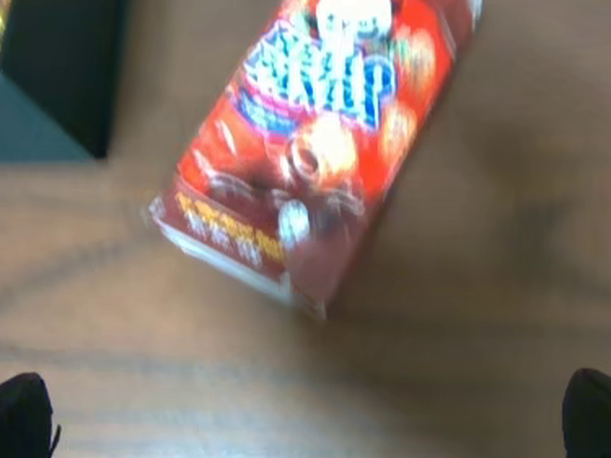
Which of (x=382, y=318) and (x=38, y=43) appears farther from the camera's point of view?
(x=382, y=318)

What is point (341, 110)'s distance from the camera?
18.7 centimetres

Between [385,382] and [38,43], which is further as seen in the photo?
[385,382]

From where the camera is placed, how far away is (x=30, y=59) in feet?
0.578

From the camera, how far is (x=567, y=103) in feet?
0.757

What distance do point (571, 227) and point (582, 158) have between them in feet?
0.103

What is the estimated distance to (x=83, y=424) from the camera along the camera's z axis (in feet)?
0.672

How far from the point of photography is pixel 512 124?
0.230 metres

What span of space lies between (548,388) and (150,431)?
15.1cm

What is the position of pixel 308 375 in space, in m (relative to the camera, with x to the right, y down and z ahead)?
(0.001, 0.057, 0.205)

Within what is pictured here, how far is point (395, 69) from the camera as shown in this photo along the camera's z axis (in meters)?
0.191

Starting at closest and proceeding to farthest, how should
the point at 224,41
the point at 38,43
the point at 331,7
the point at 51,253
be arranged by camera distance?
the point at 38,43 → the point at 331,7 → the point at 51,253 → the point at 224,41

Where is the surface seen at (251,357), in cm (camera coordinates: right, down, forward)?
(-2.1, 5.0, 20.8)

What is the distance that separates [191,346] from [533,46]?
0.200 metres

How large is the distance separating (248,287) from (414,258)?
0.225 ft

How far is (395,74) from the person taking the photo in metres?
0.190

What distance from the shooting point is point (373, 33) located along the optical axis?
195 millimetres

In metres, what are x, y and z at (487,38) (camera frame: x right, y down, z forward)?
(0.084, -0.088, 0.242)

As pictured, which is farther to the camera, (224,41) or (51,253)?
(224,41)

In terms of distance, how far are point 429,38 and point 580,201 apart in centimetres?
9.2

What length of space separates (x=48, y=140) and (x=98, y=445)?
12.2 cm

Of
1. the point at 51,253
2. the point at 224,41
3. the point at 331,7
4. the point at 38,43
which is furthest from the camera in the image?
the point at 224,41

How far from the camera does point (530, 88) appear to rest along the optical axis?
234 mm
